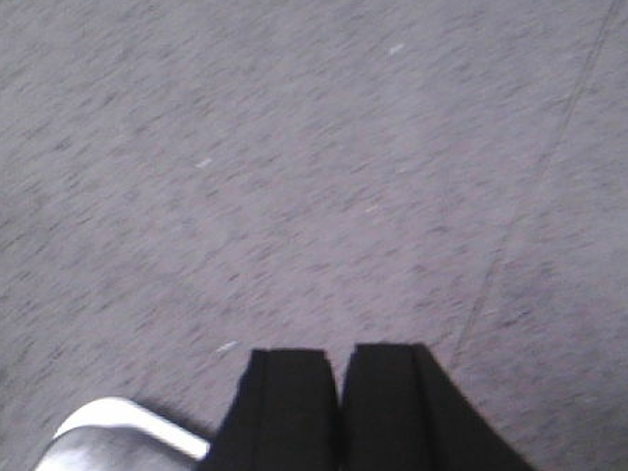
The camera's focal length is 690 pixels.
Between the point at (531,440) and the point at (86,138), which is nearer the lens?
point at (531,440)

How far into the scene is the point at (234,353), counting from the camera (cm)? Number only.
31.3

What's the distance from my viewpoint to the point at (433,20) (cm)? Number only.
36.8

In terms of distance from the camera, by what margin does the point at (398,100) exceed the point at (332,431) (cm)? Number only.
26.4

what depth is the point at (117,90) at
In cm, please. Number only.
36.6

